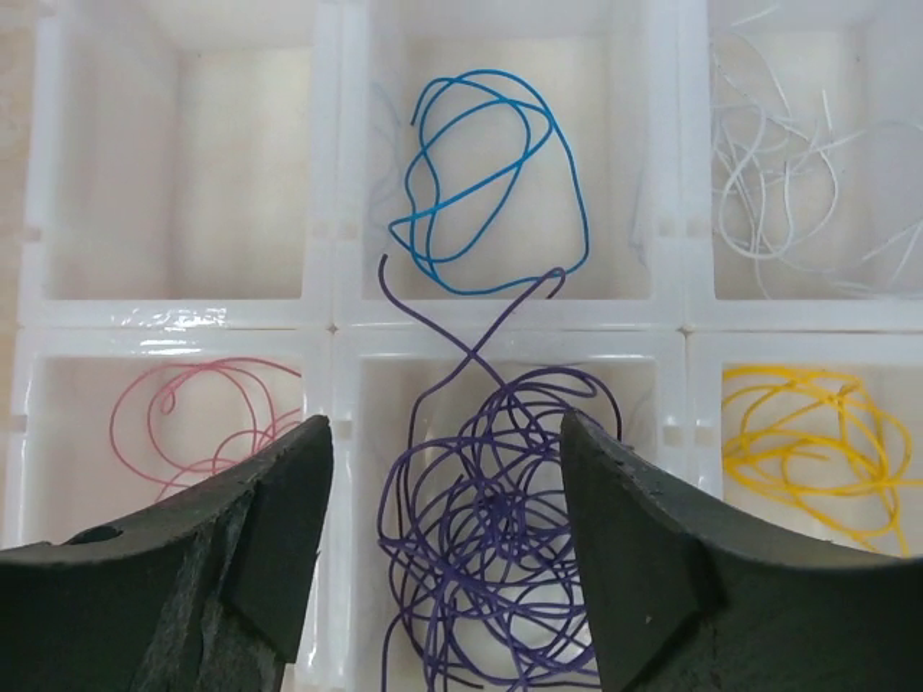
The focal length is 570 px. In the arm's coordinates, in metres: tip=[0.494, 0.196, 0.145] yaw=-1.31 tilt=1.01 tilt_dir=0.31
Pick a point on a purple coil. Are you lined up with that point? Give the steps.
Purple coil: pixel (479, 547)
Going straight down, the gripper lands at: (467, 428)
Gap right in the picture ≈ 0.006 m
Gap up in the picture ≈ -0.052 m
Picture right, in the arm's axes = (cos(yaw), sin(yaw)) = (cos(-1.31), sin(-1.31)) = (0.258, -0.966)
Picture up, in the arm's axes = (-sin(yaw), cos(yaw)) = (0.966, 0.258)
Move = gap right * picture right + gap up * picture up = 0.006 * (0.258, -0.966) + (-0.052) * (0.966, 0.258) = (-0.049, -0.019) m
New position = tip + move = (0.494, 0.196) + (-0.049, -0.019) = (0.445, 0.177) m
Length of the move = sqrt((-0.049)^2 + (-0.019)^2) = 0.053 m
Lined up (within 0.02 m)? 0.053 >= 0.02, so no
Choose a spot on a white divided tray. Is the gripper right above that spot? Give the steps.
White divided tray: pixel (183, 180)
Going straight down, the gripper lands at: (467, 428)
Gap right in the picture ≈ -0.146 m
Gap up in the picture ≈ 0.125 m
Picture right, in the arm's axes = (cos(yaw), sin(yaw)) = (cos(-1.31), sin(-1.31)) = (0.258, -0.966)
Picture up, in the arm's axes = (-sin(yaw), cos(yaw)) = (0.966, 0.258)
Move = gap right * picture right + gap up * picture up = -0.146 * (0.258, -0.966) + 0.125 * (0.966, 0.258) = (0.083, 0.173) m
New position = tip + move = (0.494, 0.196) + (0.083, 0.173) = (0.577, 0.369) m
Length of the move = sqrt(0.083^2 + 0.173^2) = 0.192 m
Lined up (within 0.02 m)? 0.192 >= 0.02, so no
